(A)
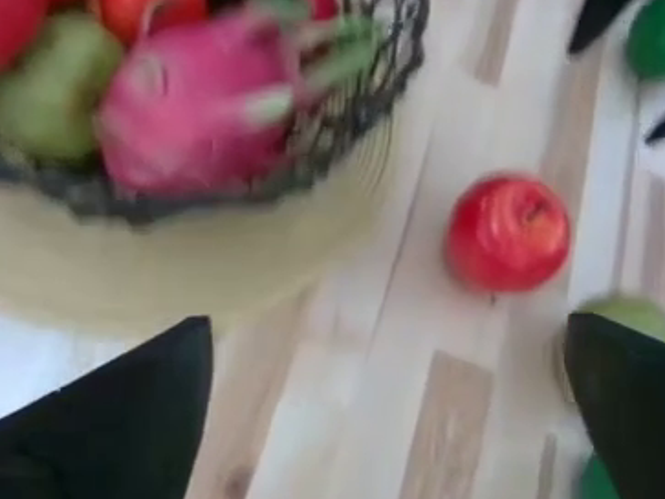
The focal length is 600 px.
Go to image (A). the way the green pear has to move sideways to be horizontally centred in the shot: right.
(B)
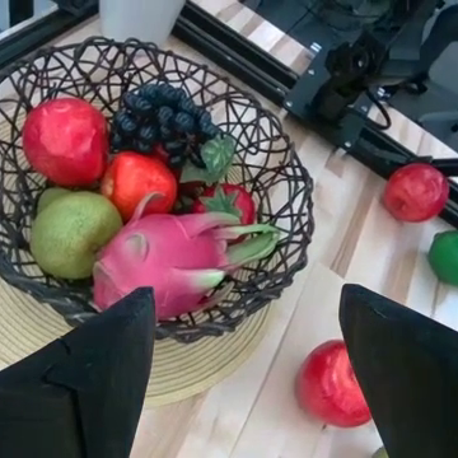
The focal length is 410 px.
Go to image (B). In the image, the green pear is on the left.
